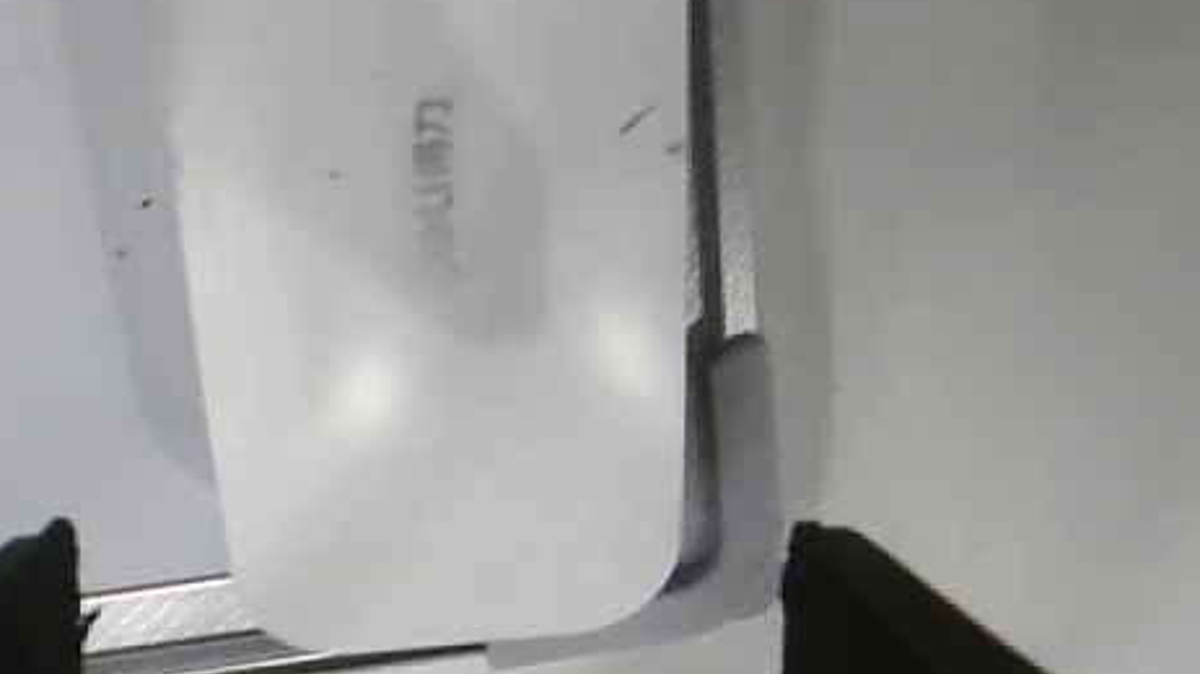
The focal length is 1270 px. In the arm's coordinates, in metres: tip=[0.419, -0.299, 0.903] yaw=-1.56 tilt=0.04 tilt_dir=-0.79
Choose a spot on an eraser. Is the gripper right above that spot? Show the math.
Eraser: pixel (434, 216)
Going straight down, the gripper lands at: (410, 425)
Error right in the picture ≈ 0.003 m
Error up in the picture ≈ 0.028 m
Picture right, in the arm's axes = (cos(yaw), sin(yaw)) = (cos(-1.56), sin(-1.56)) = (0.011, -1.000)
Picture up, in the arm's axes = (-sin(yaw), cos(yaw)) = (1.000, 0.011)
Move = error right × picture right + error up × picture up = 0.003 × (0.011, -1.000) + 0.028 × (1.000, 0.011) = (0.028, -0.003) m
Goal = tip + move = (0.419, -0.299) + (0.028, -0.003) = (0.447, -0.302) m
Distance to move = √(0.028² + (-0.003)²) = 0.028 m
Lined up (within 0.02 m)? 0.028 ≥ 0.02, so no
